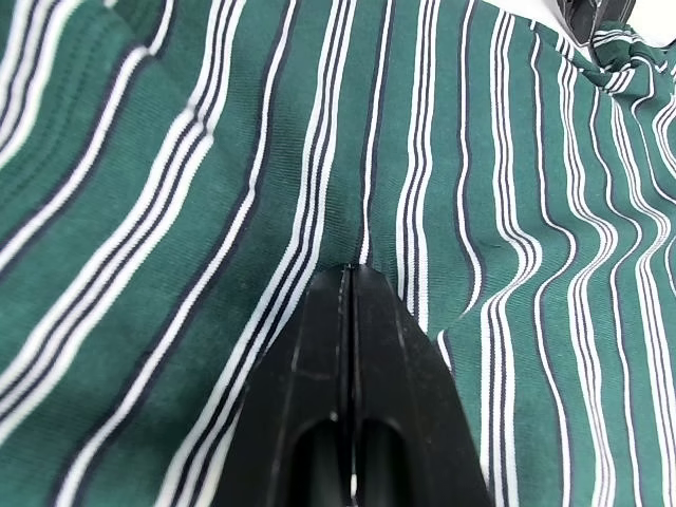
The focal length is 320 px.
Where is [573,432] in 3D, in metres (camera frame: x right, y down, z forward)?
(0.078, 0.055, 0.107)

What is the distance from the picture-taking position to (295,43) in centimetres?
10.5

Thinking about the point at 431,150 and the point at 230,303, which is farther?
the point at 431,150

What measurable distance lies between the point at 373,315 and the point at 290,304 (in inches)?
1.17

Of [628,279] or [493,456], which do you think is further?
[628,279]

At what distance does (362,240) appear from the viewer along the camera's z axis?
97 mm

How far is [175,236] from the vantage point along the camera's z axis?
78mm

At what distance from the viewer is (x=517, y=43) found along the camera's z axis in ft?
0.49

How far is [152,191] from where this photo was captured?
0.08 m

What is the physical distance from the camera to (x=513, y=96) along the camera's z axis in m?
0.14

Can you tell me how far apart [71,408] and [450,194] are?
0.12 meters

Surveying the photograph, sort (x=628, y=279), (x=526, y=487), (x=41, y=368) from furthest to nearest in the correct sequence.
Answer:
(x=628, y=279), (x=526, y=487), (x=41, y=368)

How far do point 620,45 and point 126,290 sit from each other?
290mm

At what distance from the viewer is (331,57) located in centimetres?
11.0

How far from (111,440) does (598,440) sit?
148mm

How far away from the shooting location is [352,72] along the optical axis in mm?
113

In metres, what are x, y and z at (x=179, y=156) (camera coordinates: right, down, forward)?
(-0.040, -0.028, 0.081)

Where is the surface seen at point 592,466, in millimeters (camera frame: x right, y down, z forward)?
(85, 66, 106)

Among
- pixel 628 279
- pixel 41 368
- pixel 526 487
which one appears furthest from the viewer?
pixel 628 279

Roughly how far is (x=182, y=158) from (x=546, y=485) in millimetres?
141

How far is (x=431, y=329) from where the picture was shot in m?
0.09

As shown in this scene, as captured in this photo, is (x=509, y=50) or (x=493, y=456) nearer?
(x=493, y=456)
